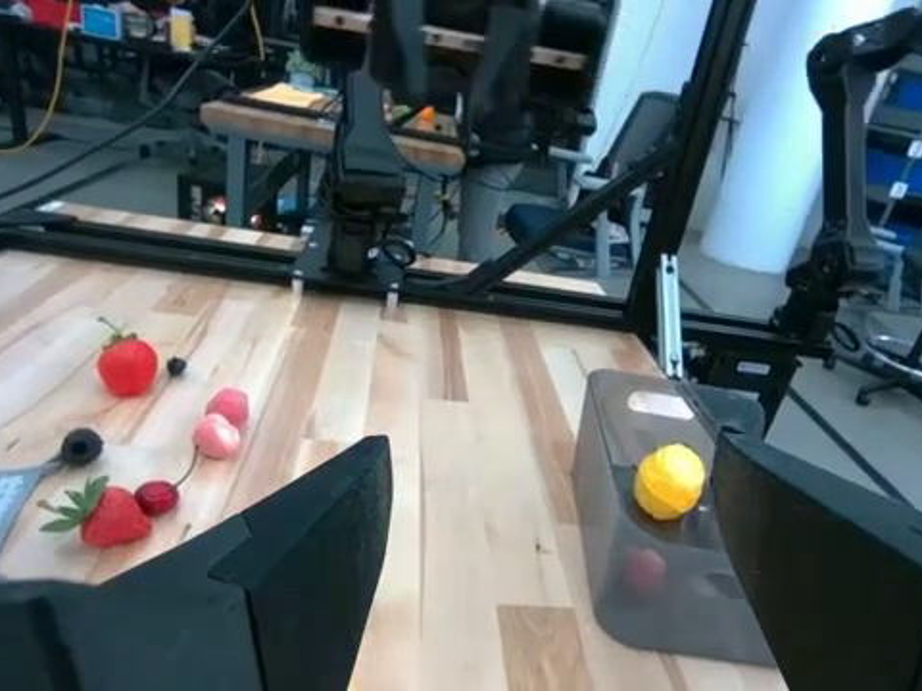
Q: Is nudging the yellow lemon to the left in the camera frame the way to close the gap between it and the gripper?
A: yes
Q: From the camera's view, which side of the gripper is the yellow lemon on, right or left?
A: right
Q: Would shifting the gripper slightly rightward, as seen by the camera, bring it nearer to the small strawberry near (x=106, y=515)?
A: no
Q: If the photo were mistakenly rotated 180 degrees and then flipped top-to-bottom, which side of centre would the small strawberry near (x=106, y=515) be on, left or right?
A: right
